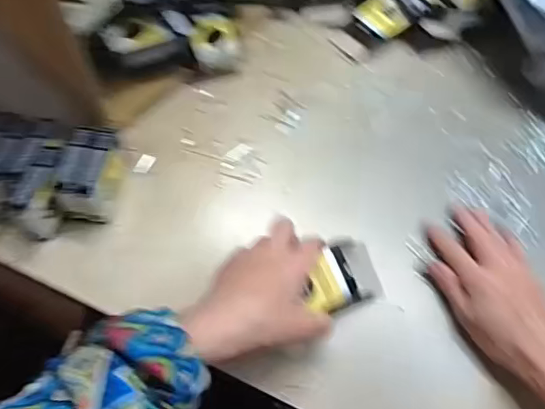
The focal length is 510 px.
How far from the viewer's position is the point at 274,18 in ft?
2.05

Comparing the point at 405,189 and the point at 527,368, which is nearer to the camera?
the point at 527,368

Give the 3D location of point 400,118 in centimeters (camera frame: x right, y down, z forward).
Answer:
(14.1, -9.5, 56.3)

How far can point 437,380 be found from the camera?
0.43 m

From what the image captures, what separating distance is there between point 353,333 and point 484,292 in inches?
4.66

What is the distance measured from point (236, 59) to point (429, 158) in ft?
0.80

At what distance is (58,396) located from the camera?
1.037 ft

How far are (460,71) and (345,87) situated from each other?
13.7cm

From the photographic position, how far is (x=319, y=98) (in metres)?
0.58

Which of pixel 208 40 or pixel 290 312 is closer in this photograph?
pixel 290 312

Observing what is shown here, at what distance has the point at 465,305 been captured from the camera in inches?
17.37

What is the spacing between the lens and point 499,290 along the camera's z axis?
1.433 ft

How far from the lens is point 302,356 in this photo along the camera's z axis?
440mm

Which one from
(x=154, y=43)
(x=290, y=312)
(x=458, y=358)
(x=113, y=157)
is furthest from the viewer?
(x=154, y=43)

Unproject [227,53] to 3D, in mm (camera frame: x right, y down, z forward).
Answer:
(-51, -170, 576)

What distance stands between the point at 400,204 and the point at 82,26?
1.133 ft

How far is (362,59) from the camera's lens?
2.000 ft

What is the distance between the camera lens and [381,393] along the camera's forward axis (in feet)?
1.41

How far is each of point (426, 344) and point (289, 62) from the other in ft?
1.17

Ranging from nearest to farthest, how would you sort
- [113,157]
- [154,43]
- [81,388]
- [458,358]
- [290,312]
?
[81,388] < [290,312] < [458,358] < [113,157] < [154,43]

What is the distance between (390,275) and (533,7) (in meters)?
0.31

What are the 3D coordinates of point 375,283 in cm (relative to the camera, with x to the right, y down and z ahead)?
(9.4, 7.2, 46.7)

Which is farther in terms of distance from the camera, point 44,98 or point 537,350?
point 44,98
